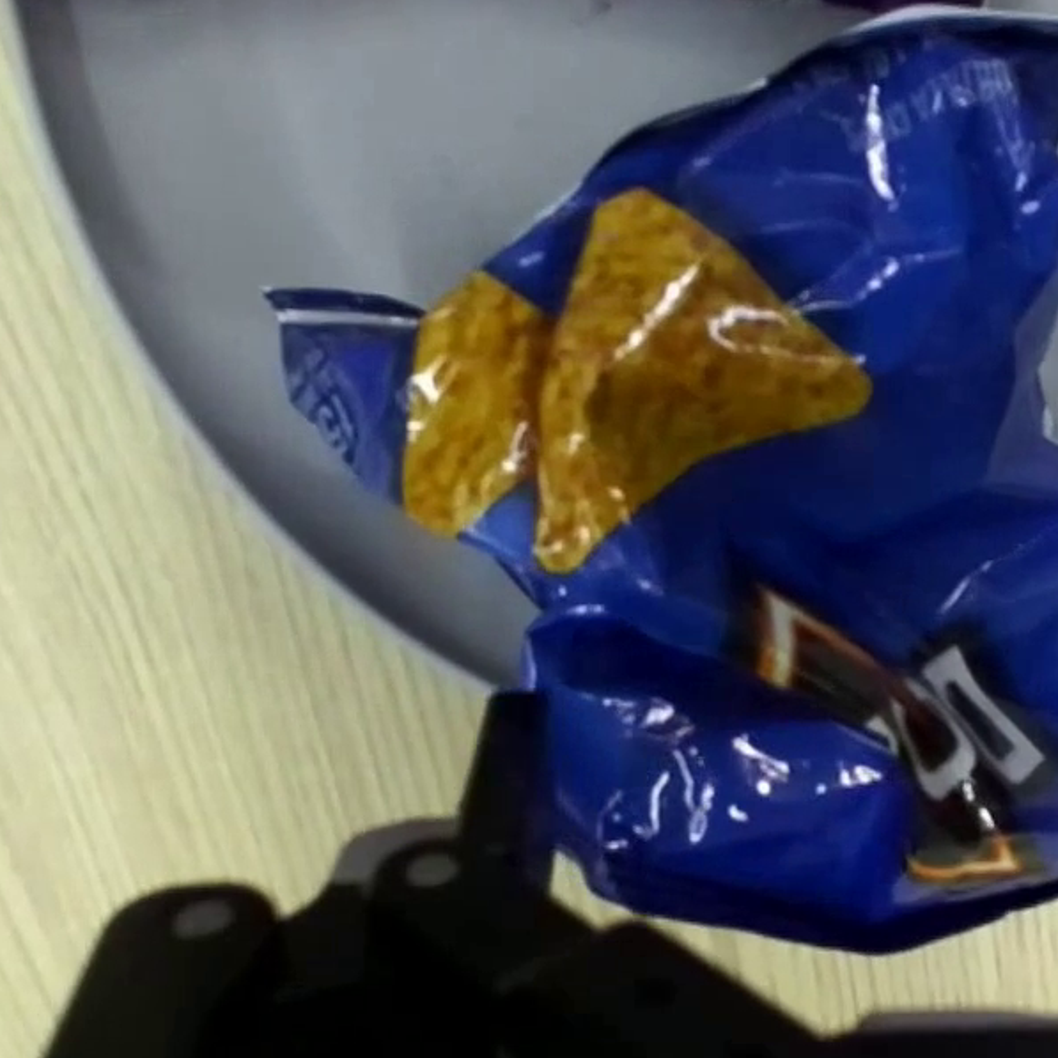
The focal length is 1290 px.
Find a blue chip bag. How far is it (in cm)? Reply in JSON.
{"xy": [706, 410], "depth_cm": 15.6}
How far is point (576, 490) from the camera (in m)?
0.152
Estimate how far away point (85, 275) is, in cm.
22.2
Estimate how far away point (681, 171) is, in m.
0.161
